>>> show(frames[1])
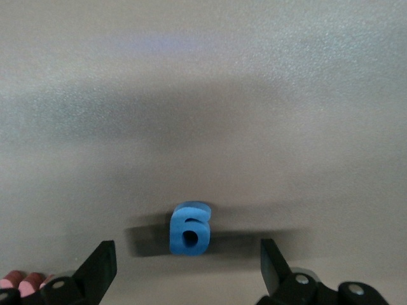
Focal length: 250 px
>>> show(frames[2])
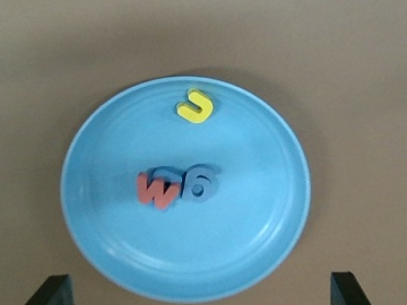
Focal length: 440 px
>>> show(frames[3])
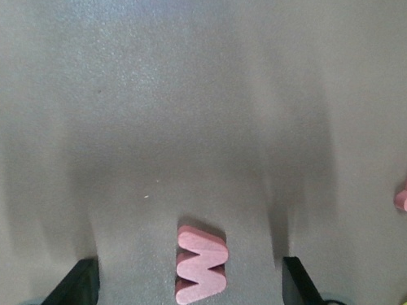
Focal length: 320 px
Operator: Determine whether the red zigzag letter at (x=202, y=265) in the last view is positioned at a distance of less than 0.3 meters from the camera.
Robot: Yes.
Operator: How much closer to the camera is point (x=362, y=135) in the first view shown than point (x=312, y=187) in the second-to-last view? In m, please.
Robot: 0.250 meters.
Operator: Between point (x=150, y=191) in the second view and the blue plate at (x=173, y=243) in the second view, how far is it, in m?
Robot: 0.060 meters.
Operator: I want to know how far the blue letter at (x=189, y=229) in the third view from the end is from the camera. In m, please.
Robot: 0.141 meters.
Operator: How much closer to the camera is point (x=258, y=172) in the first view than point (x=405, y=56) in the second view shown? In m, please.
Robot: 0.198 meters.
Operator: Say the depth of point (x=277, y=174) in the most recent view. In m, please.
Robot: 0.151 meters.
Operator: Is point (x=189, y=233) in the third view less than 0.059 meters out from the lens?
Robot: No.
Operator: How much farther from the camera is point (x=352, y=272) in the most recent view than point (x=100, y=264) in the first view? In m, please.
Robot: 0.034 meters.
